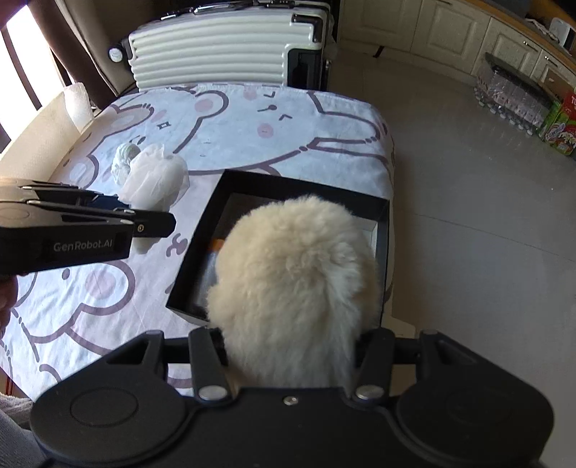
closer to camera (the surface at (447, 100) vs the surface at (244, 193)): surface at (244, 193)
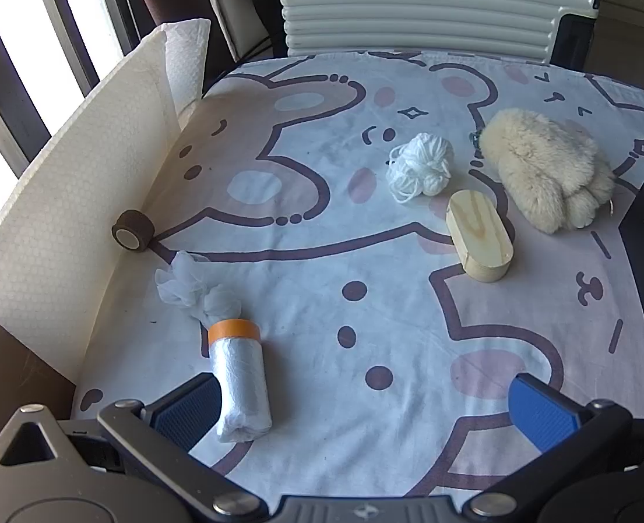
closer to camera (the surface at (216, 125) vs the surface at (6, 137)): surface at (6, 137)
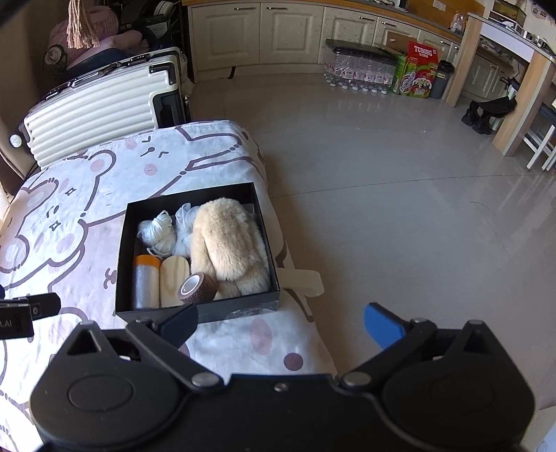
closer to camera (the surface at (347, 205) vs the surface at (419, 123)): surface at (347, 205)
